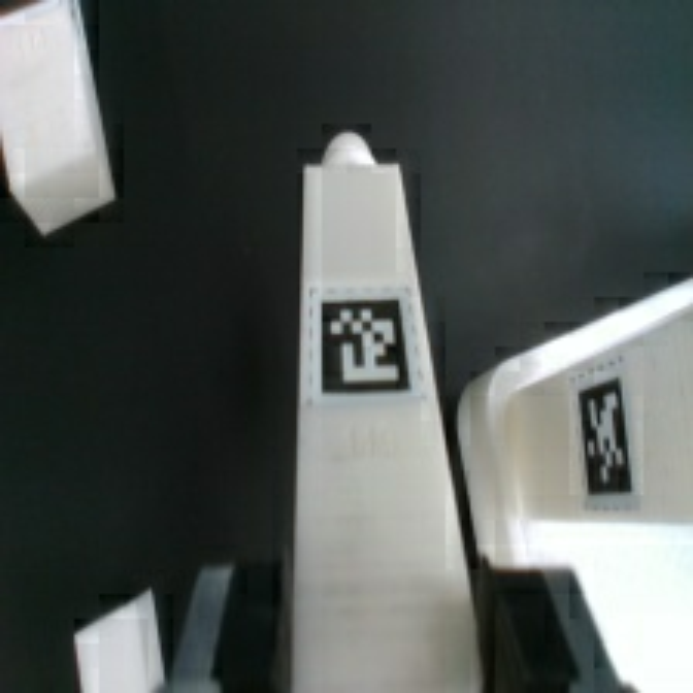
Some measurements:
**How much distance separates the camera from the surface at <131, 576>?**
The camera is 0.203 meters from the surface at <131, 576>.

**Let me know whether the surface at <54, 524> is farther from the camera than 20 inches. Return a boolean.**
False

